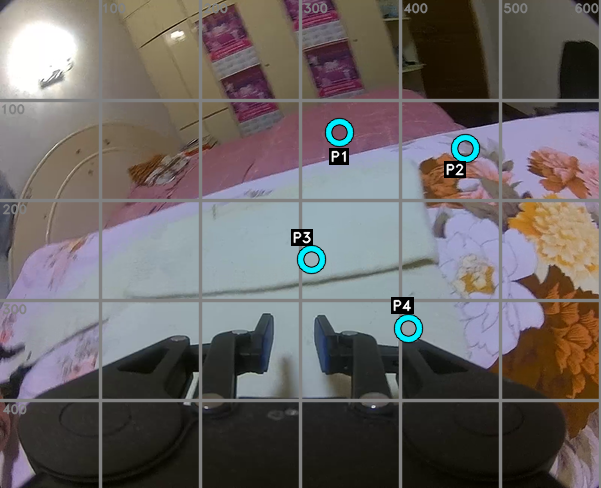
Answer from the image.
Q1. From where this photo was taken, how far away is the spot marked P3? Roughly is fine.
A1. 0.25 m

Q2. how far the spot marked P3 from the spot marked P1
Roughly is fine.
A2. 1.08 m

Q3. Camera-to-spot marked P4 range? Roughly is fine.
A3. 0.17 m

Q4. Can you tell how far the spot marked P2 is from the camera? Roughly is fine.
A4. 0.30 m

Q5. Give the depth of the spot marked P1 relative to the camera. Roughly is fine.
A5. 1.15 m

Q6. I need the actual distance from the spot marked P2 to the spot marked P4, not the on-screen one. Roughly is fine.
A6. 0.28 m

